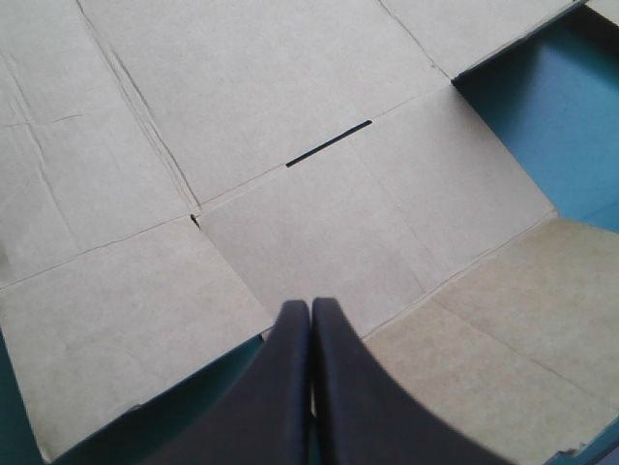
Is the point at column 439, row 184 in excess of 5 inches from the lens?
yes
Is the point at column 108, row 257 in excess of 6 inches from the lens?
yes
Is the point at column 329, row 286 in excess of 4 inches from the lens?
yes
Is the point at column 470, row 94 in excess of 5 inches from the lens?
yes
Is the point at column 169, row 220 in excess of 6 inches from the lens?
yes
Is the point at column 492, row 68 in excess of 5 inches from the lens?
yes
